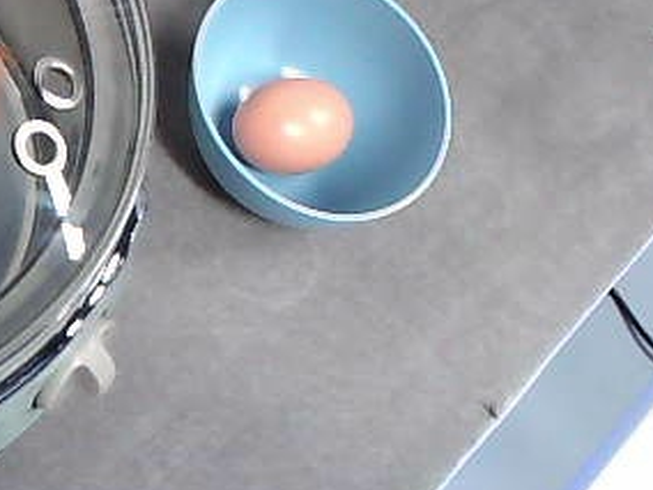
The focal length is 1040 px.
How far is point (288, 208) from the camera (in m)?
0.423
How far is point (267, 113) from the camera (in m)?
0.456
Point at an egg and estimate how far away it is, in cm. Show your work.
Location: (295, 120)
Edge pixels: (233, 126), (352, 126)
Apparent span = 352 - 233 = 119 px
Real span ~ 5.3 cm
Distance from the camera = focal length * real span / apparent span = 1040 * 5.3 / 119 = 46.3 cm
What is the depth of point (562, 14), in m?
0.564
